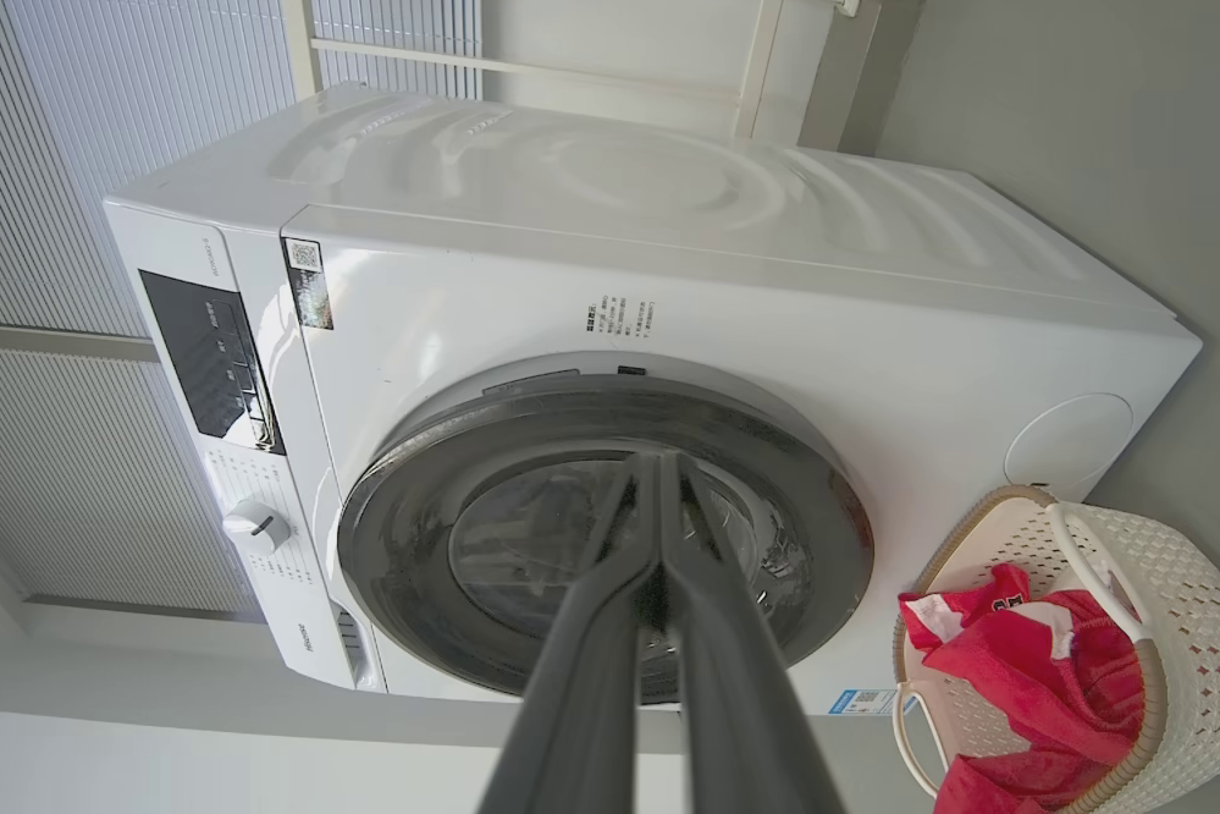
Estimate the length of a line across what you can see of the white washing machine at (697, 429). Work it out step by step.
Physical size ≈ 81.8 cm
Opposite edges: (167, 364), (1097, 479)
Size in pixels = √((1097 - 167)² + (479 - 364)²) = 937 px
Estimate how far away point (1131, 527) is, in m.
0.440
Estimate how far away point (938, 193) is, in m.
0.691
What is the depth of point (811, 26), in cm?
122.6
